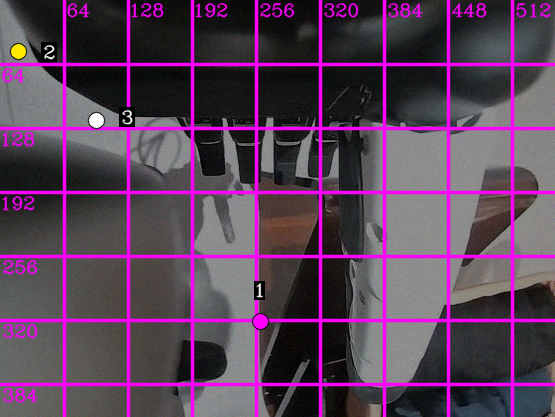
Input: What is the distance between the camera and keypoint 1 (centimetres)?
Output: 62.6 centimetres.
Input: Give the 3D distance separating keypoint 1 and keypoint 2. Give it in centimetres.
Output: 62.0 centimetres.
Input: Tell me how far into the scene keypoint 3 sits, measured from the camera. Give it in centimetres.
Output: 53.8 centimetres.
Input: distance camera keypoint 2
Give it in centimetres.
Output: 50.6 centimetres.
